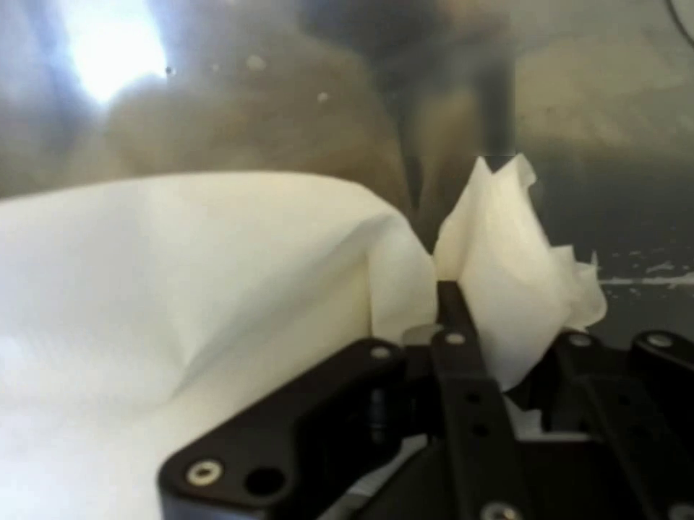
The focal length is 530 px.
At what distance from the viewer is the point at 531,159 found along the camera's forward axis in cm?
17.5

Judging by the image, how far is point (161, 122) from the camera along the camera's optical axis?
163 millimetres

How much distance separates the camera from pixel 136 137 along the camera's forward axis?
0.166m

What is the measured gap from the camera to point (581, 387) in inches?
3.90

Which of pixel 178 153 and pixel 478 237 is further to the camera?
pixel 178 153

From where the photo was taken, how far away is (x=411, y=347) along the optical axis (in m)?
0.132

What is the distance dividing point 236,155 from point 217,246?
0.046 m

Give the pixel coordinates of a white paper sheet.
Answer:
(140, 304)

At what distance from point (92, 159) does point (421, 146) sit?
0.104 metres

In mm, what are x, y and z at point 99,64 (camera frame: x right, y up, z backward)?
(-69, 55, -152)

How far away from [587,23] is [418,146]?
5.9cm

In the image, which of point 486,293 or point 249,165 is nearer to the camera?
point 486,293

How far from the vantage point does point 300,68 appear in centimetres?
15.4

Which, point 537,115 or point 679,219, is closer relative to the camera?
point 537,115

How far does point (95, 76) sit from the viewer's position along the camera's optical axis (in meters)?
0.154

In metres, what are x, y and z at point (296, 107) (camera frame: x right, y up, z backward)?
(-0.015, 0.046, -0.161)

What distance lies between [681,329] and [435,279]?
129mm

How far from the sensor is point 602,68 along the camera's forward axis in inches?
6.19
